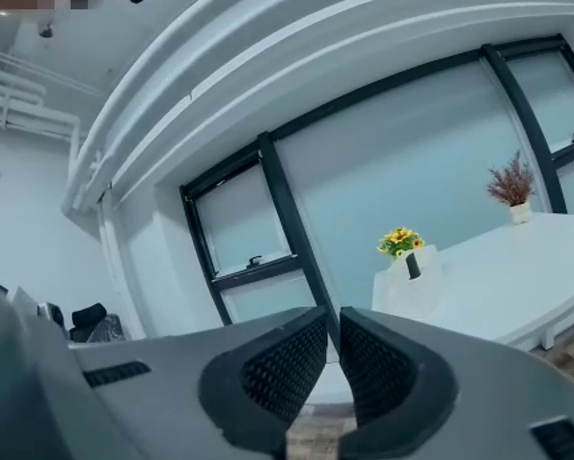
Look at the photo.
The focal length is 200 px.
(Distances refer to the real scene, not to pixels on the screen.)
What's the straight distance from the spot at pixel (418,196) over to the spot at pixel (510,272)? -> ~0.796 m.
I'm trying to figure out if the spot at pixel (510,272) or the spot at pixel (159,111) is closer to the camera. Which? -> The spot at pixel (510,272).
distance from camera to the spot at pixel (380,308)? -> ~0.519 m.
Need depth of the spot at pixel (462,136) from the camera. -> ~0.832 m.
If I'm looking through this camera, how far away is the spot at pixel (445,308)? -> ~0.366 m.
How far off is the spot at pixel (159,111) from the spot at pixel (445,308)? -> ~1.563 m.
